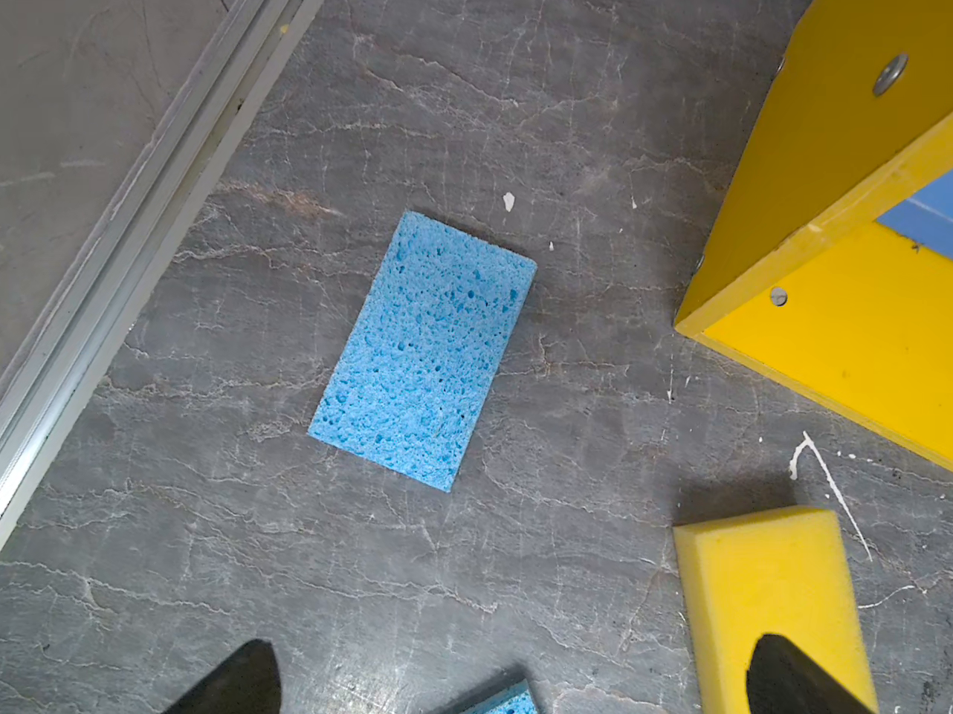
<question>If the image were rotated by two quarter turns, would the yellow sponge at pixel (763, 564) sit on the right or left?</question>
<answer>left</answer>
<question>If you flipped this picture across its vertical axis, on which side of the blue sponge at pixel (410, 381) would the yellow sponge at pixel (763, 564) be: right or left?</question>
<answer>left</answer>
